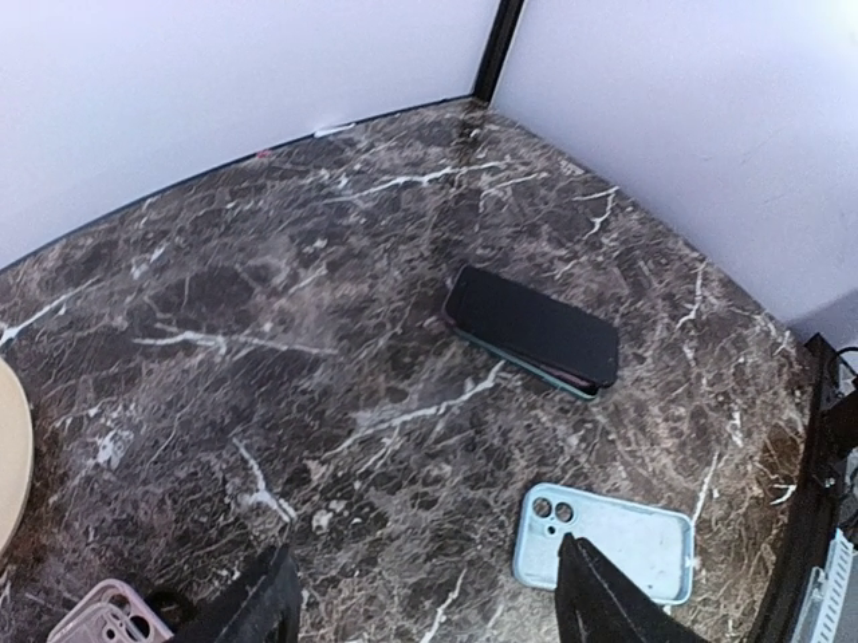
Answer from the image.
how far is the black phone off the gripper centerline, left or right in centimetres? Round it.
9 cm to the right to line up with the black phone.
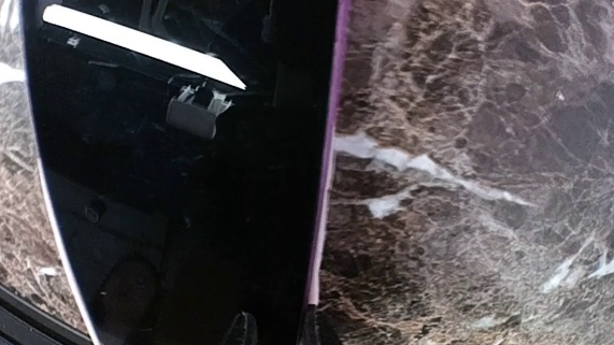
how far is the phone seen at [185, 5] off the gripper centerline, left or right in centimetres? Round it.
2 cm to the left to line up with the phone.
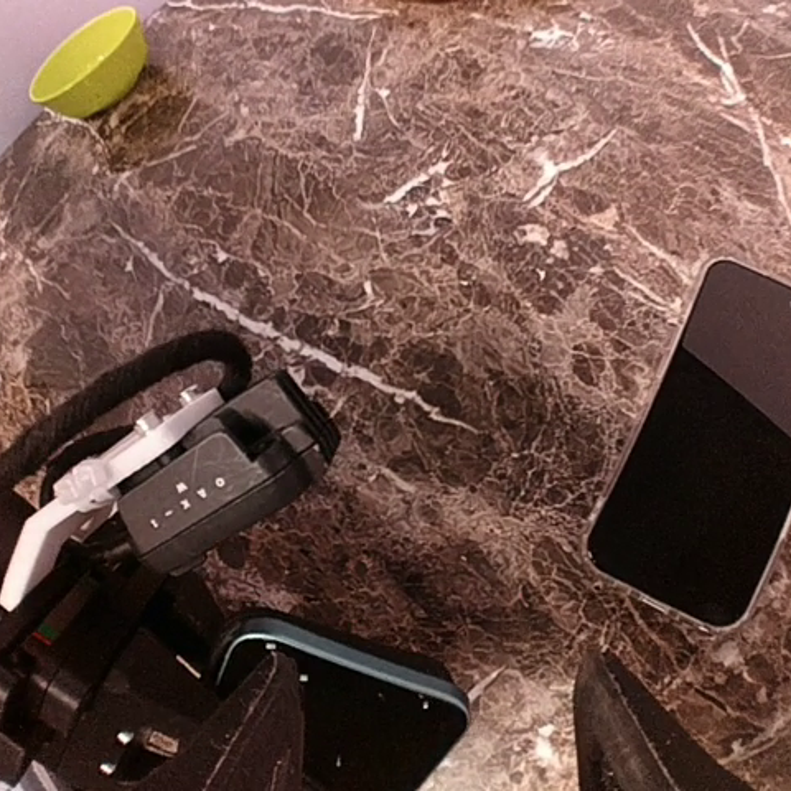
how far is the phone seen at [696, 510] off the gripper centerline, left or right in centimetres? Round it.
10 cm to the right to line up with the phone seen at [696, 510].
